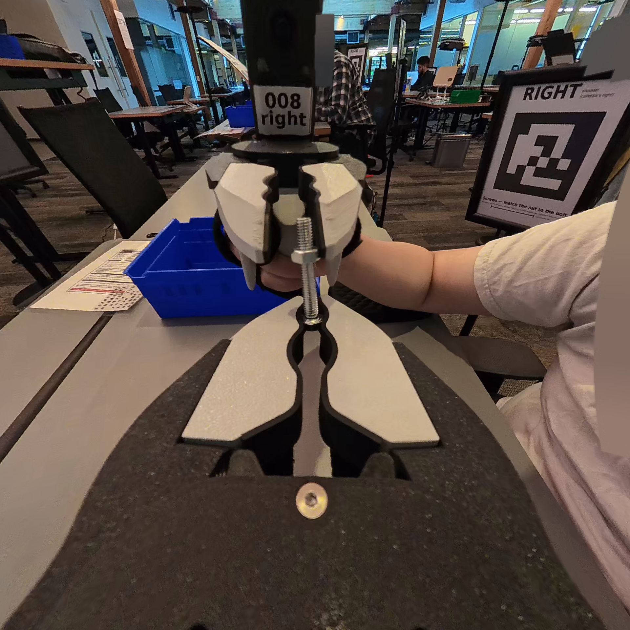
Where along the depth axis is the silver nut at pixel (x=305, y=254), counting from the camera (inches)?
Around 3.7 inches.
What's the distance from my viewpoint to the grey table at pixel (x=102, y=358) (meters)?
The grey table at pixel (x=102, y=358) sits about 0.401 meters away.
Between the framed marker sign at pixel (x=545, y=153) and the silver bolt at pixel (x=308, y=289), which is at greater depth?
The framed marker sign, it's more distant.
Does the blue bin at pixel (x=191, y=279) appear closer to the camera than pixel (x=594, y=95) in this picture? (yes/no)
yes
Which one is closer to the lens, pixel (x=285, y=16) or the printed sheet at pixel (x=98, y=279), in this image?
That's pixel (x=285, y=16).
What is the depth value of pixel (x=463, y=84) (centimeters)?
About 483.0 centimeters.
